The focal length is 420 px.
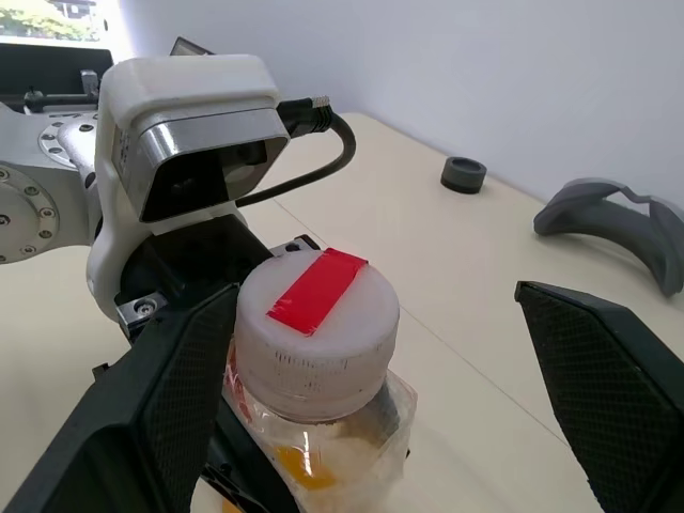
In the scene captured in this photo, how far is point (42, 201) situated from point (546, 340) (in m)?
0.202

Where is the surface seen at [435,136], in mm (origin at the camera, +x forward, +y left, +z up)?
(765, -181, 219)

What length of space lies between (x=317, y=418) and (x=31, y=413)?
24.2cm

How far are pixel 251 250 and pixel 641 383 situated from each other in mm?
123

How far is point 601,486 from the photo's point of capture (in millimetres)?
72

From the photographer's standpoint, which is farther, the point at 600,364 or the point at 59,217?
the point at 59,217

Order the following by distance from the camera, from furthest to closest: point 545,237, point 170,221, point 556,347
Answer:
1. point 545,237
2. point 170,221
3. point 556,347

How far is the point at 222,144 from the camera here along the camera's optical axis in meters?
0.109

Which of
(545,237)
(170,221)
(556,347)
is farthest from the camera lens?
(545,237)

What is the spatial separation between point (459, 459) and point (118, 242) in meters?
0.237

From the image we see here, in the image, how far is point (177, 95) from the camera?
10.4 centimetres

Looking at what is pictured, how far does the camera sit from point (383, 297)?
0.359 ft

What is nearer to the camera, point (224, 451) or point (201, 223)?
point (224, 451)

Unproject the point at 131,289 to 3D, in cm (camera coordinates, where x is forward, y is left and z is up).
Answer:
(15.4, 7.4, -1.2)

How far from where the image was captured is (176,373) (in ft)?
0.222

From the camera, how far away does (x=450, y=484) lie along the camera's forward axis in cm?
25.3

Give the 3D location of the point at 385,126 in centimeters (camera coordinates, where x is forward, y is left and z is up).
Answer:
(82.8, -9.8, 25.5)

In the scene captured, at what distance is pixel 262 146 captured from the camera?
0.401ft

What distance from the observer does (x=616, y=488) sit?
0.068 m

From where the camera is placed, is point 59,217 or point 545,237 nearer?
point 59,217

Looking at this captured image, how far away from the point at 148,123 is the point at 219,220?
0.205ft

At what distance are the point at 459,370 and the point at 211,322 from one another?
28.7 centimetres

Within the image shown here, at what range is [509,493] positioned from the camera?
0.252m
